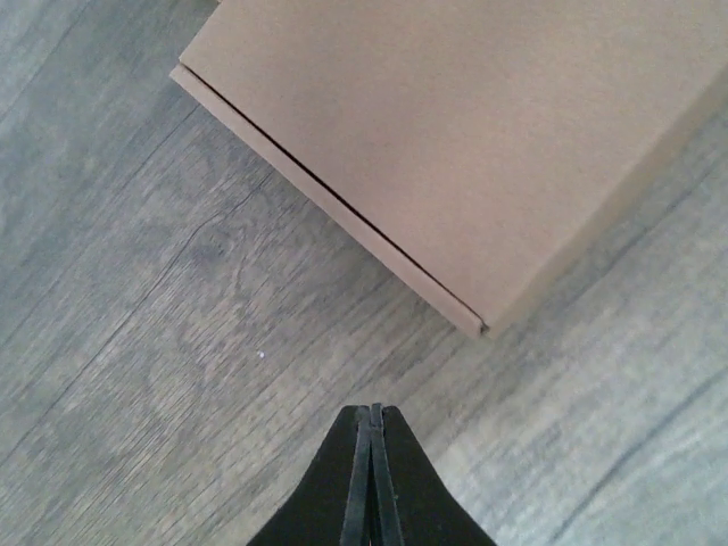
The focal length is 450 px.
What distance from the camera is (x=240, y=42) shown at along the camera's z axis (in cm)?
14.0

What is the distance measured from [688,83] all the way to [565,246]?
0.05 metres

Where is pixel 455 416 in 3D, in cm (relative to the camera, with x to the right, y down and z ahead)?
(3.0, 4.6, 14.2)

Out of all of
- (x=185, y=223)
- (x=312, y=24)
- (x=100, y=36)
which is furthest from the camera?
(x=100, y=36)

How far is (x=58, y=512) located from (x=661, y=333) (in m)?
0.23

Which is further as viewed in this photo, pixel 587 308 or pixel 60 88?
pixel 60 88

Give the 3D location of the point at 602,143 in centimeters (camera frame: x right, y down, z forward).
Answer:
(6.0, -3.2, 10.9)

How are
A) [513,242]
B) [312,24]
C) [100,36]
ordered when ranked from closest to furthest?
[513,242]
[312,24]
[100,36]

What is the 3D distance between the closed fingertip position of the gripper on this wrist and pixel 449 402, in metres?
0.06

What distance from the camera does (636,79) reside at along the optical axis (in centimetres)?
10.8

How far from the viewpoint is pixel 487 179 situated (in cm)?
11.5

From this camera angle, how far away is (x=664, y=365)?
12.8cm

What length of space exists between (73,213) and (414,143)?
0.525ft

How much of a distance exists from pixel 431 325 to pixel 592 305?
0.05 m

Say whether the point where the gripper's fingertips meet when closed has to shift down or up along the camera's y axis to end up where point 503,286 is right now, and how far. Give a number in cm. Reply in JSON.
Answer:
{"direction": "up", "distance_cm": 3.1}

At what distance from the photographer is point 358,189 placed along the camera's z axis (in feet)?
0.41

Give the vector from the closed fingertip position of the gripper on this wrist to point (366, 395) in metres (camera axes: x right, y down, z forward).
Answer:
(0.000, 0.007, 0.056)

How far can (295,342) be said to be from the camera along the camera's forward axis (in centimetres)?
16.0

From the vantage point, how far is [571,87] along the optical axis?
11.2 cm

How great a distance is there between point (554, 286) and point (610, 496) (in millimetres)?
63

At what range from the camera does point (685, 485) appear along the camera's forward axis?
0.406 ft

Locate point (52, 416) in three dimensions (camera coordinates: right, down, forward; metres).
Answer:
(-0.130, 0.061, 0.185)

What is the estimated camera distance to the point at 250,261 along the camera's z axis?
0.551 ft

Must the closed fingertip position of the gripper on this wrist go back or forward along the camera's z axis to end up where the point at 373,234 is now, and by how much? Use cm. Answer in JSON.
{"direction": "forward", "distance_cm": 2.9}

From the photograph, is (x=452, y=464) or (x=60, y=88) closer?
(x=452, y=464)

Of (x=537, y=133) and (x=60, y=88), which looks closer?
(x=537, y=133)

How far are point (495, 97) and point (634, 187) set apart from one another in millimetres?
46
